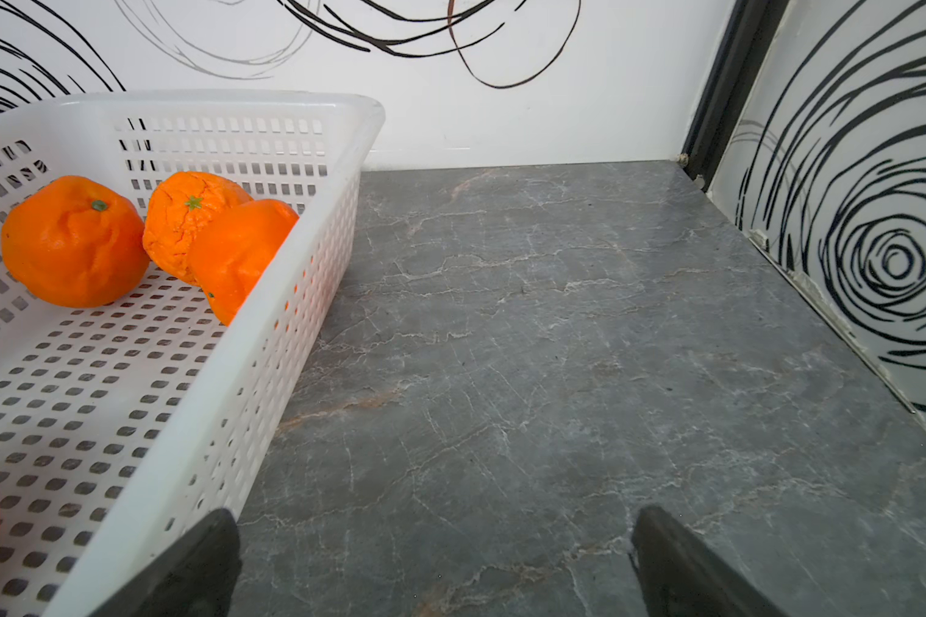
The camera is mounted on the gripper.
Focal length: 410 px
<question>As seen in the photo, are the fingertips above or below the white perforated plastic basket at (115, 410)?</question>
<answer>below</answer>
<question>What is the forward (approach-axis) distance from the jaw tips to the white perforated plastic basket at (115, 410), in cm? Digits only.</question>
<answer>12</answer>
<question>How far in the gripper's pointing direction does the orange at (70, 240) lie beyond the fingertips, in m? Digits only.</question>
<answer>0.17</answer>
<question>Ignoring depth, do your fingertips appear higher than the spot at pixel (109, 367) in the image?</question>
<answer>no</answer>
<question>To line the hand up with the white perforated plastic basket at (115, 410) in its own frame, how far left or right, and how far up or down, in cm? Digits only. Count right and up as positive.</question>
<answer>[-19, -7]</answer>
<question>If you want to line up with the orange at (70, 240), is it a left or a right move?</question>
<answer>left</answer>
